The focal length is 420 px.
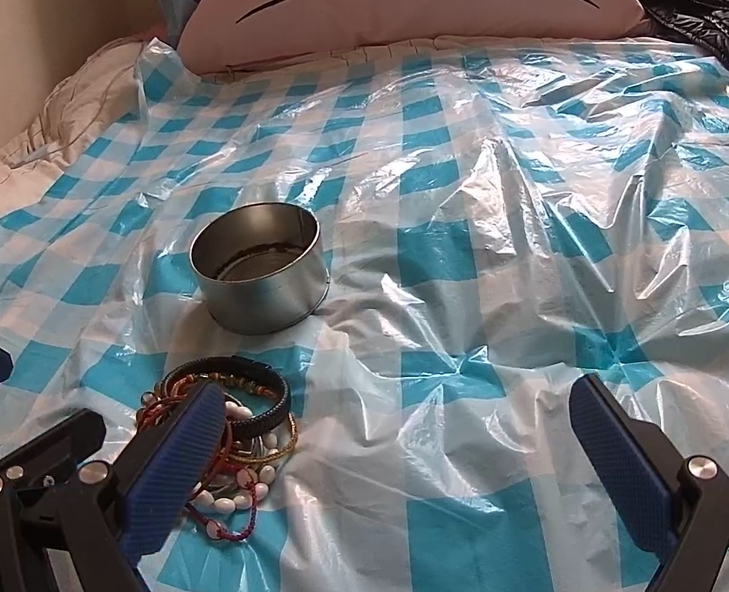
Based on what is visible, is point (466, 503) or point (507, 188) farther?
point (507, 188)

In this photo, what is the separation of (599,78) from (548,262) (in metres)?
0.483

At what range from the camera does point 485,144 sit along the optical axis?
376 mm

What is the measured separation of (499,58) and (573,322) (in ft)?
1.981

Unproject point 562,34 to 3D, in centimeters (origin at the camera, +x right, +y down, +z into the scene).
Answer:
(41.5, -55.4, 70.1)

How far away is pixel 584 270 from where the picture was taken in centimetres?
26.0

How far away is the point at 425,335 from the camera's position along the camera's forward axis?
0.263 m

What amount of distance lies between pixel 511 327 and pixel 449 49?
66.5 cm

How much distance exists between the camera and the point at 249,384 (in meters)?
0.239

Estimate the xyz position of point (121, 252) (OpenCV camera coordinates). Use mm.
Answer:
(-228, -36, 347)

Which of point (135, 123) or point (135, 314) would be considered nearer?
point (135, 314)

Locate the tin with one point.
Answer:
[261, 276]

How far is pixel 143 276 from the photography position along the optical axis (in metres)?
0.315

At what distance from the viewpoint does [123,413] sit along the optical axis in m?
0.220

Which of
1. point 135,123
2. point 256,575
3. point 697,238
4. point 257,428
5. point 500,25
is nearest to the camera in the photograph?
point 256,575

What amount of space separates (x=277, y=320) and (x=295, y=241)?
71 mm

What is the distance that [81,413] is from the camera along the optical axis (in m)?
0.126

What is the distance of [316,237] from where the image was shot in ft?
0.913
